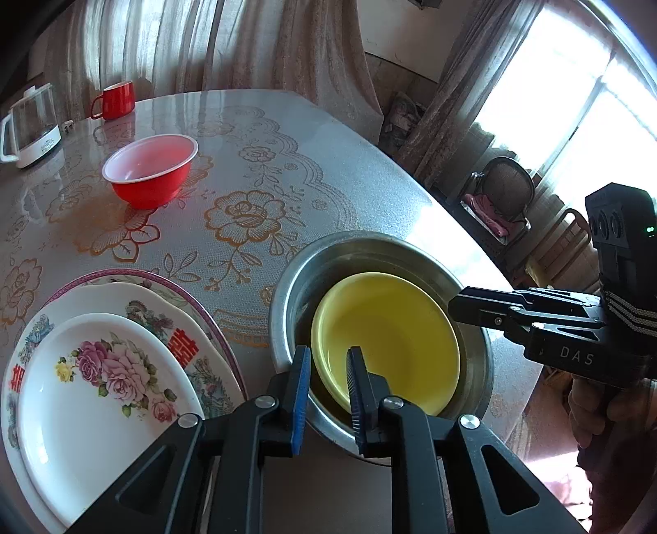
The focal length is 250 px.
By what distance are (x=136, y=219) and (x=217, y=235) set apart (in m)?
0.10

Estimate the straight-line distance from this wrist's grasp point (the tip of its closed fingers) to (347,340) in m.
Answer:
0.03

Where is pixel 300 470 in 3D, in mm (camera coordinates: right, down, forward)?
(-17, 124, 137)

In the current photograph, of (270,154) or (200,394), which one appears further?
(270,154)

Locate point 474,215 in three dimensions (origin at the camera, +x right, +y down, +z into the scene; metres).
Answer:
(0.983, -0.475, 1.432)

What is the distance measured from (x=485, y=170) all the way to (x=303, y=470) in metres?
2.13

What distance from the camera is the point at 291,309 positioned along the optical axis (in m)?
0.15

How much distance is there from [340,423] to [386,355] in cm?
6.2

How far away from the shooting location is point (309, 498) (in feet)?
0.41

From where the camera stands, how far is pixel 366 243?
0.19 meters

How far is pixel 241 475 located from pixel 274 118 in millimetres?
566

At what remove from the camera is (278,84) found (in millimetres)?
1216

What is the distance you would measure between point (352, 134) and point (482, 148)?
1.90 m

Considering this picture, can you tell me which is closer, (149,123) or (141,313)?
(141,313)

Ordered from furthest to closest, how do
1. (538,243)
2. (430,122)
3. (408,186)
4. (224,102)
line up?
(430,122)
(538,243)
(224,102)
(408,186)

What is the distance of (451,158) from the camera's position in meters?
1.88

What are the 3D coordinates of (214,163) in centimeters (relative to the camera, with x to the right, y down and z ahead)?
(-15.4, -16.9, 29.4)

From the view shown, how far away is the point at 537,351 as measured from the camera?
8.6cm

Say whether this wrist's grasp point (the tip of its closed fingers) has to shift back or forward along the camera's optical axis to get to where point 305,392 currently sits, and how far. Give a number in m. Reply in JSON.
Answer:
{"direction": "back", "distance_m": 0.041}

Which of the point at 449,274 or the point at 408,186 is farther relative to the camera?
the point at 408,186

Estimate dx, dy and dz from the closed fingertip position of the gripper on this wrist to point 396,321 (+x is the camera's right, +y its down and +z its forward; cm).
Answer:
(4.9, -1.0, 4.2)

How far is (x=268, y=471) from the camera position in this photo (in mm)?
131

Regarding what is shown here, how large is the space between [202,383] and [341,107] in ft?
6.12

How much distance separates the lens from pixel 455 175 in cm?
192.1

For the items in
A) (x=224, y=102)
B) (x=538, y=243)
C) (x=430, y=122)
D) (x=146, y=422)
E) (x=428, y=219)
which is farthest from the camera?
(x=430, y=122)

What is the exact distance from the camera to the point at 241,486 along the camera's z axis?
0.136 ft

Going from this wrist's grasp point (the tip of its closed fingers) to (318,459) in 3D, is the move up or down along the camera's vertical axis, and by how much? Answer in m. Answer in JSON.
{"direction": "down", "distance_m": 0.084}
